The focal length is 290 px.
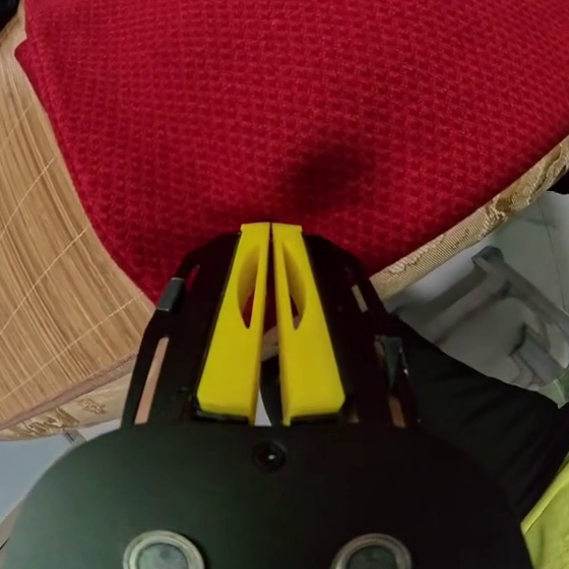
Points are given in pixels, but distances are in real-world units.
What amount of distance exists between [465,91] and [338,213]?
0.112 meters

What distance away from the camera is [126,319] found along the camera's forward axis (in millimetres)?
247

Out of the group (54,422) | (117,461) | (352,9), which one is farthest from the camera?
(54,422)

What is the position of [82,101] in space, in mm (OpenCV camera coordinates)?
(-151, -130, 149)

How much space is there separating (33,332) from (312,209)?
374 mm

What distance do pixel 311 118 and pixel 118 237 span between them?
145mm

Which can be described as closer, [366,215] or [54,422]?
[366,215]

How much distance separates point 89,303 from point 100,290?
24 mm

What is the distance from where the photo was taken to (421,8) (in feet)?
0.359

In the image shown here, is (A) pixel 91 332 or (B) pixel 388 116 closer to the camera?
(B) pixel 388 116

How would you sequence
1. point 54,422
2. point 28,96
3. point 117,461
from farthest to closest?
1. point 54,422
2. point 28,96
3. point 117,461

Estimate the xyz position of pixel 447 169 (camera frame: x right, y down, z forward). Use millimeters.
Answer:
(97, -63, 143)

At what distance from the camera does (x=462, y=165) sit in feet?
0.461

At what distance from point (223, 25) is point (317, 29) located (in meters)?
0.061

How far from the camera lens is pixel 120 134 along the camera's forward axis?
0.510ft

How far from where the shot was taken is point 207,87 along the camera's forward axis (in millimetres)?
143

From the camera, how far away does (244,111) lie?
145mm

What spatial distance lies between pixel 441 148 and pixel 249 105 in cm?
11.7

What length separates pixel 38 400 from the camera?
33.2 centimetres

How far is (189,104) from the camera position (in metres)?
0.147

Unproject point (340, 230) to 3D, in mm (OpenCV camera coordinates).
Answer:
(33, -31, 161)

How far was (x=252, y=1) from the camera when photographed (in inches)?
4.79
